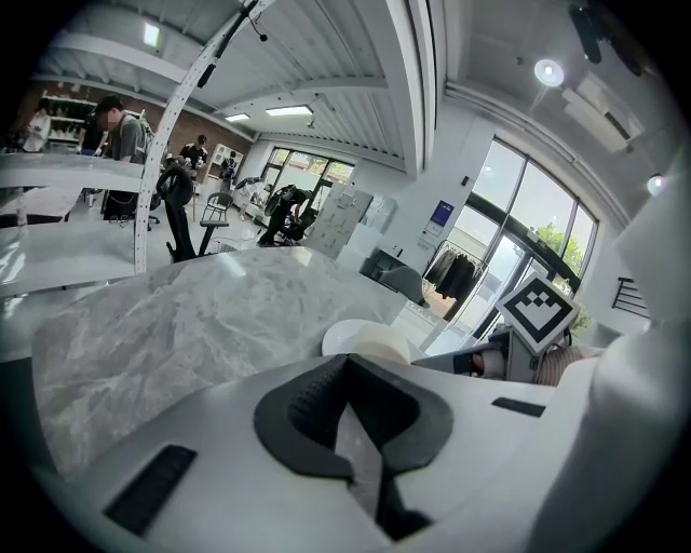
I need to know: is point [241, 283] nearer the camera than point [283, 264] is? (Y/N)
Y
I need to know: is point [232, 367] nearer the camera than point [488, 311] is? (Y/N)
Y
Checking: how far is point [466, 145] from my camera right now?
2.34 m
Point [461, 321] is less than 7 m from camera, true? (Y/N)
Y
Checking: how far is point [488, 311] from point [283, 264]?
4.09 m
